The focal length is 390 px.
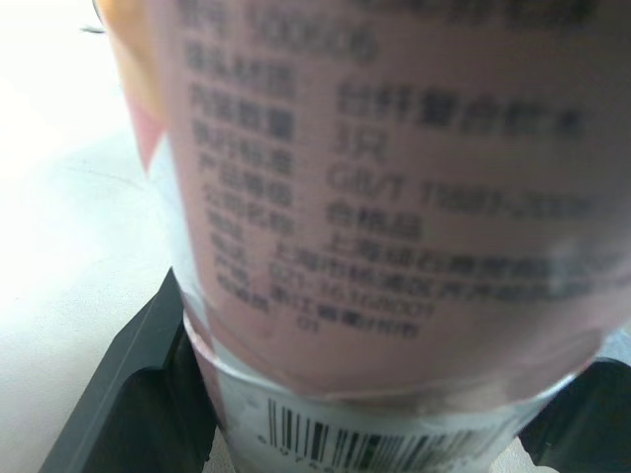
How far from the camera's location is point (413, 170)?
0.126ft

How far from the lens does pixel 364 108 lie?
3.7 centimetres

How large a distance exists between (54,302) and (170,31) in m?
0.093

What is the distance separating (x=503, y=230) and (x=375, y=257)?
0.013 m

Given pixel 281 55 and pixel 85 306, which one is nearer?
pixel 281 55

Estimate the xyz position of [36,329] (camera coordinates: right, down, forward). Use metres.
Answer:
(-0.070, 0.023, 0.097)

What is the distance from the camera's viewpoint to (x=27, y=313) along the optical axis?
10.0 centimetres

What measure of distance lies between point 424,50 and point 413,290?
24 millimetres

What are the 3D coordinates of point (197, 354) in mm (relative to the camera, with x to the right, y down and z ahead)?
(-18, 18, 60)

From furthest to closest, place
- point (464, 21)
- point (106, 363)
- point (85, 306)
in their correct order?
point (85, 306) → point (106, 363) → point (464, 21)

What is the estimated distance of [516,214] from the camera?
39 mm

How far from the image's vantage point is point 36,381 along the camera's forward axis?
8.7 centimetres

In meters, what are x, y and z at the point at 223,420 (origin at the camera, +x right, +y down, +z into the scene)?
(-0.015, 0.030, 0.063)

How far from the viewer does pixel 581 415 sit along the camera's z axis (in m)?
0.061

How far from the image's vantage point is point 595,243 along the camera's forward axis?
0.040 meters

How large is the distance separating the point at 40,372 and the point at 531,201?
104 millimetres

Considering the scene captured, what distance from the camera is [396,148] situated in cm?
3.8

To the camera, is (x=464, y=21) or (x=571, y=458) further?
(x=571, y=458)

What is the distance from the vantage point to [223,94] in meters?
0.039

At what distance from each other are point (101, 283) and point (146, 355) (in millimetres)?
62

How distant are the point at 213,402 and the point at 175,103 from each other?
4.8 cm

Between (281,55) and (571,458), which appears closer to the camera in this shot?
(281,55)

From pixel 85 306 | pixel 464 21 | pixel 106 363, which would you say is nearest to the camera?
pixel 464 21
